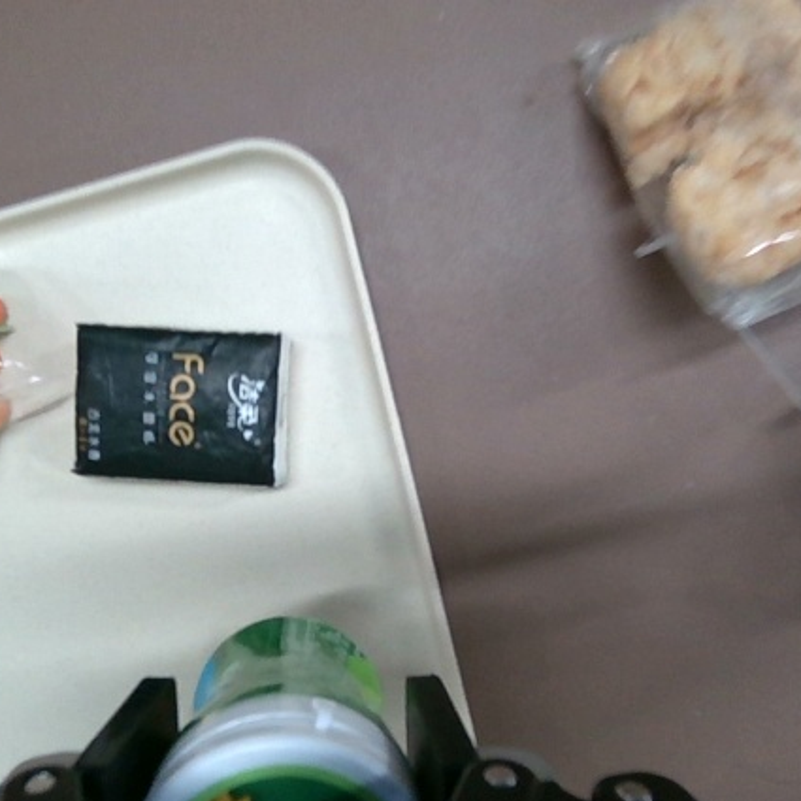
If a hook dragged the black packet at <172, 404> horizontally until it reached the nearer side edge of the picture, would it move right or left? left
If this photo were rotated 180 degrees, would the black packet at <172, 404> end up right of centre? yes
